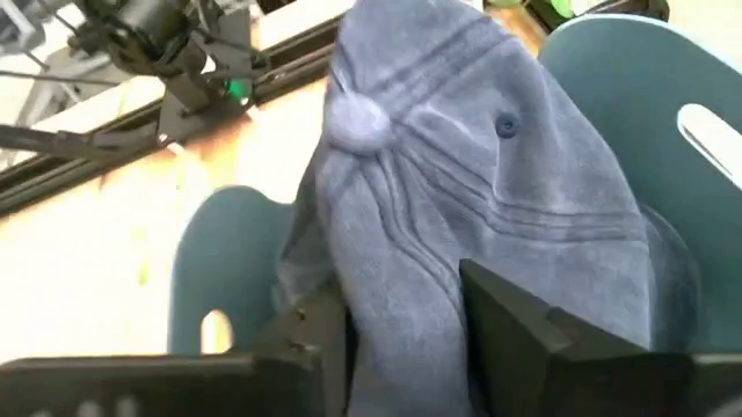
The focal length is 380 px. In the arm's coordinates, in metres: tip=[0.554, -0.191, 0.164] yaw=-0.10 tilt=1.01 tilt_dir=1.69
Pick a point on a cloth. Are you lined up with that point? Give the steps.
Cloth: pixel (465, 169)
Going straight down, the gripper lands at: (415, 273)
Gap right in the image ~ 0.019 m
Gap up in the image ~ 0.023 m
Image right, in the arm's axes = (cos(yaw), sin(yaw)) = (cos(-0.10), sin(-0.10)) = (0.995, -0.100)
Image up, in the arm's axes = (-sin(yaw), cos(yaw)) = (0.100, 0.995)
Move = gap right * image right + gap up * image up = 0.019 * (0.995, -0.100) + 0.023 * (0.100, 0.995) = (0.021, 0.021) m
Goal = tip + move = (0.554, -0.191) + (0.021, 0.021) = (0.575, -0.170) m
Length of the move = sqrt(0.021**2 + 0.021**2) = 0.030 m
Lined up (within 0.02 m)? 0.030 >= 0.02, so no
